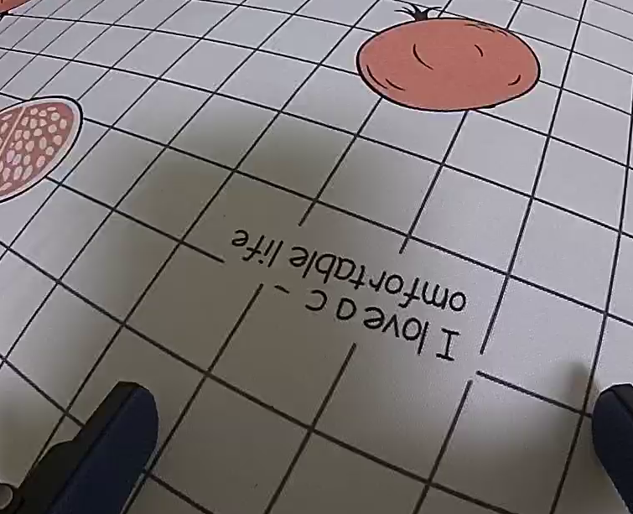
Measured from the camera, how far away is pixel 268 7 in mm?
192

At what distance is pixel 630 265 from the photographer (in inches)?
4.47

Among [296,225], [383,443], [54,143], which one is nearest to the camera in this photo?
[383,443]

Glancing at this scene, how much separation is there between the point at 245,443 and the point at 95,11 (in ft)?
0.69

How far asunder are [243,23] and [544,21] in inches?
4.73

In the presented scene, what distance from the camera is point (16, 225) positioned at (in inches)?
5.56

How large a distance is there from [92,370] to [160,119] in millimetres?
84

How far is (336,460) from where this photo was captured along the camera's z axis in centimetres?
9.8

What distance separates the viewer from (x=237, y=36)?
0.18 meters

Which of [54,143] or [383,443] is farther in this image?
[54,143]

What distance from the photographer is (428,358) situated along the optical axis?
10.7cm

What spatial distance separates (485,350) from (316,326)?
0.04 meters

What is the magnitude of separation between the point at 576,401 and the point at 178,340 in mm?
90

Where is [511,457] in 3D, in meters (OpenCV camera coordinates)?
(0.039, 0.041, 0.093)

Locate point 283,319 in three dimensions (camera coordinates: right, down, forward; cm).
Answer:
(-0.7, 1.4, 11.6)

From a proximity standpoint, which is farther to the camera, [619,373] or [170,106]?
[170,106]

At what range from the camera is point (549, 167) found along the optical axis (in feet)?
0.44

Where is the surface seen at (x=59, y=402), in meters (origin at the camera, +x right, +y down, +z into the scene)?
(-0.062, 0.035, 0.109)

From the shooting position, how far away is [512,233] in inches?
4.82

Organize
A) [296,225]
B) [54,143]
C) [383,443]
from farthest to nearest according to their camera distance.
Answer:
1. [54,143]
2. [296,225]
3. [383,443]

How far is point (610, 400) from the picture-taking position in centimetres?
8.7

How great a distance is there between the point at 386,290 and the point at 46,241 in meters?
0.10
